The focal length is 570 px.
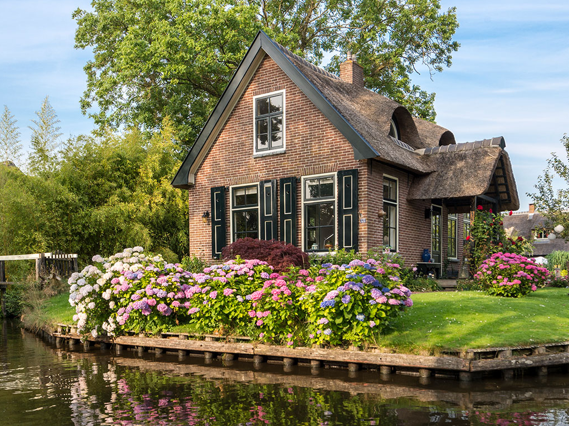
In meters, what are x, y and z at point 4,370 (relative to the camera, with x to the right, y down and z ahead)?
(-5.28, 2.98, 10.76)

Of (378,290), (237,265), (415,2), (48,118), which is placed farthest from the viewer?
(415,2)

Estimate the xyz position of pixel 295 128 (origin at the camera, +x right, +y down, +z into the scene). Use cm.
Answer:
(32, -242, 1631)

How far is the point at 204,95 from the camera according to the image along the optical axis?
1082 inches

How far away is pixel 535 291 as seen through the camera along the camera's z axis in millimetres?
15854

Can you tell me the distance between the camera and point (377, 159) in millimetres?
14669

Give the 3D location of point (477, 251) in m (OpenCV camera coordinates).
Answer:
(5.68, 1.15, 16.60)

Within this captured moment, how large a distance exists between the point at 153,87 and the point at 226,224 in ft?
37.9

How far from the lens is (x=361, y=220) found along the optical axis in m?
14.8

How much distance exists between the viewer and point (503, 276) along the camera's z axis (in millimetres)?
12977

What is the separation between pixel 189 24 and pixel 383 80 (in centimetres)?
1033

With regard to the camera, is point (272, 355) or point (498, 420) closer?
point (498, 420)

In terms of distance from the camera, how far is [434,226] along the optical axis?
18.0 m

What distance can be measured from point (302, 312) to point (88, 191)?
43.3ft

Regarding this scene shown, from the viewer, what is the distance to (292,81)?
54.1 ft

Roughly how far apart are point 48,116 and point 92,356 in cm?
1233

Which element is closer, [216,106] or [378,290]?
[378,290]

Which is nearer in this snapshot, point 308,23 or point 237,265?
point 237,265

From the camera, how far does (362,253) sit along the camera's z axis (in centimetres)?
1458

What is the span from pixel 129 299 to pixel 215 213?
5597mm

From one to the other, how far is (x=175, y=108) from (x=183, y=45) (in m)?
3.15

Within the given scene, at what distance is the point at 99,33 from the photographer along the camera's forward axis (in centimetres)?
2793

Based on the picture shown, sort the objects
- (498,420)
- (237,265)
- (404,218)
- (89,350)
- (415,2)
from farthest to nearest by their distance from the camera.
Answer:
(415,2), (404,218), (89,350), (237,265), (498,420)
